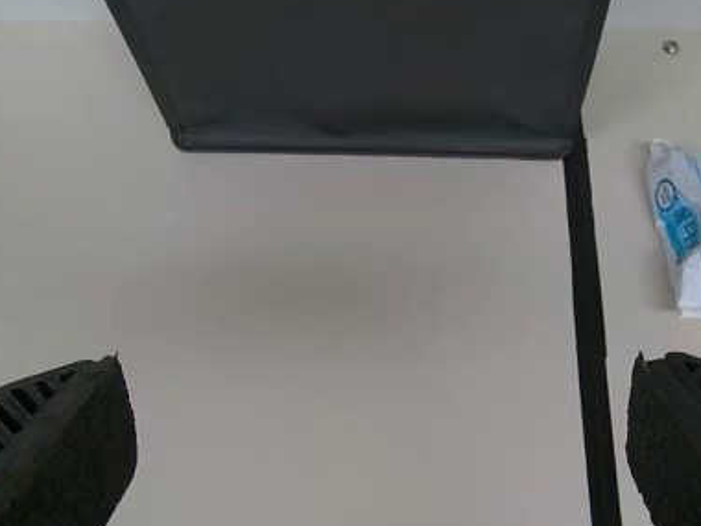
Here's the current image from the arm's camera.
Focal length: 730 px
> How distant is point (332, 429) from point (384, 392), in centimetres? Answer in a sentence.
They're about 4.0 centimetres apart.
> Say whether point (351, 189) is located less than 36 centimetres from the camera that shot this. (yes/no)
No.
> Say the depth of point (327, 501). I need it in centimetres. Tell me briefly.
42.4 centimetres from the camera.
